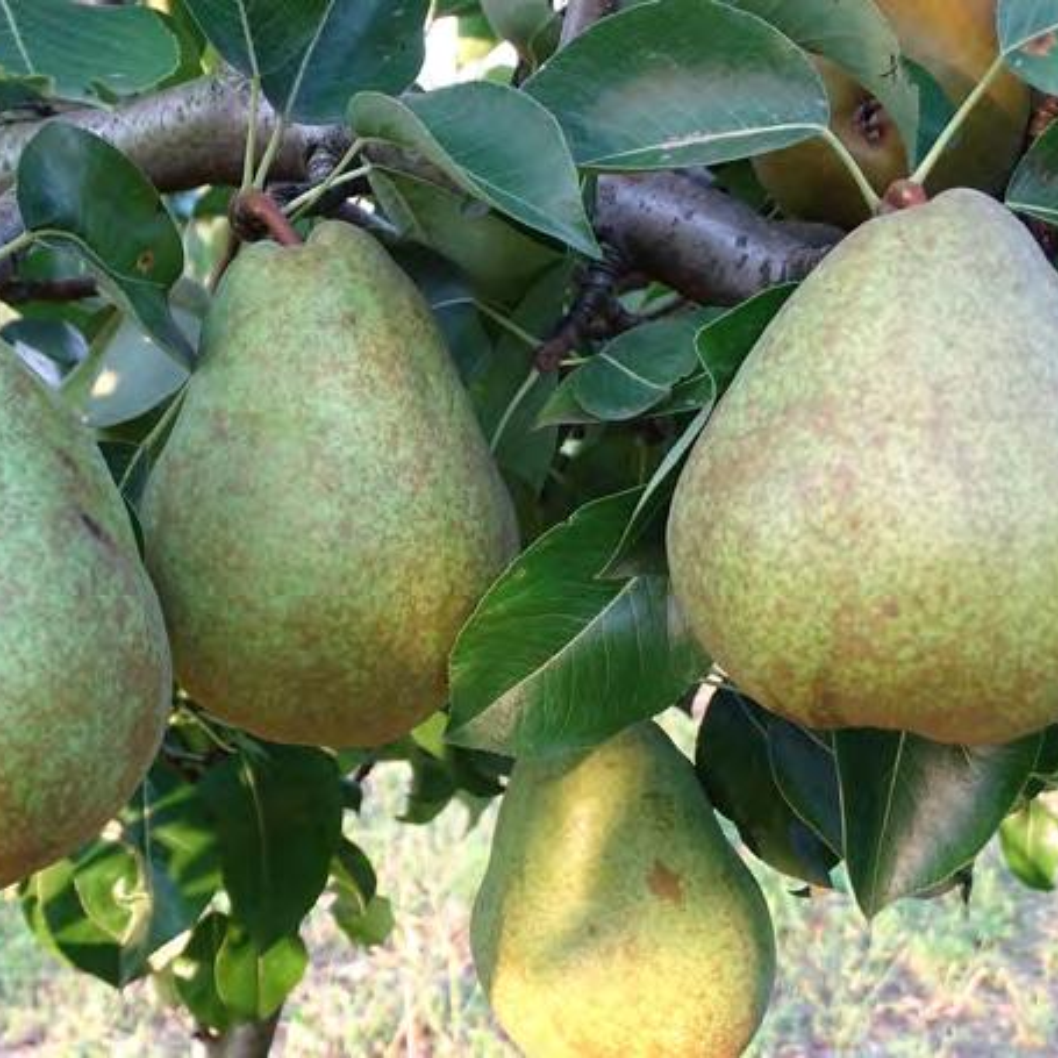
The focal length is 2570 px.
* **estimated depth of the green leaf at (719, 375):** 18.2 in
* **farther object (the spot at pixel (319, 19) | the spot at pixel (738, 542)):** The spot at pixel (319, 19)
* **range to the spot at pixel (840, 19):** 18.8 in
